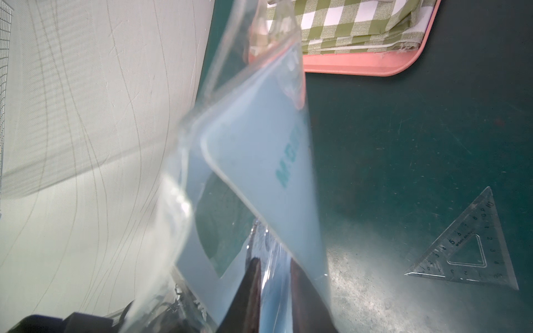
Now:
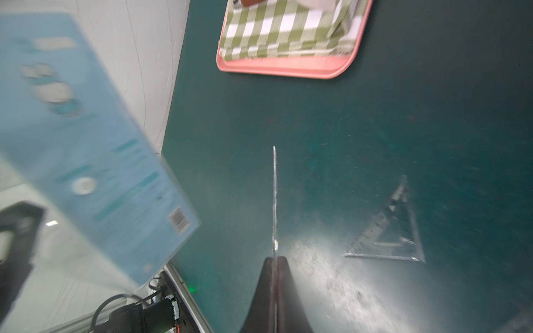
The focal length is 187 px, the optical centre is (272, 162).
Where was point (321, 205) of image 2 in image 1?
[377, 216]
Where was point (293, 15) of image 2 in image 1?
[340, 8]
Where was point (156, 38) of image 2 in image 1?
[182, 37]
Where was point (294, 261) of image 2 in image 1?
[342, 275]
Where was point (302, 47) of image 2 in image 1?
[352, 42]
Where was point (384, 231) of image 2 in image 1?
[461, 249]
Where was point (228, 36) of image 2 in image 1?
[261, 32]
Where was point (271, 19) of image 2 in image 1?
[312, 13]
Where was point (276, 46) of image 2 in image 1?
[319, 41]
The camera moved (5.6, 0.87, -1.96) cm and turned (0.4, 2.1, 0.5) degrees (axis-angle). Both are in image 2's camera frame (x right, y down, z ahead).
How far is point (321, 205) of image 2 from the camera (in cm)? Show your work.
Match in image 1: (377, 216)
Lens distortion: small
Corrected for the turn = (377, 216) rotated by (-0.4, -2.1, -0.5) degrees = (369, 215)
Disparity in x = 369 − 321 = 48 px
Pixels from centre = 369 − 272 = 97 px
Depth = (focal length × move right − pixels from centre × move ahead) ÷ disparity = (187 × 5.6 − 97 × (-1.96)) ÷ 48 = (1047.2 − (-190.12)) ÷ 48 = 1237.32 ÷ 48 = 25.8 cm
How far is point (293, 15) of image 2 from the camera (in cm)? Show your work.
Match in image 1: (340, 8)
Lens distortion: small, but non-square pixels can throw off triangulation
Depth by eye ≈ 30.9 cm
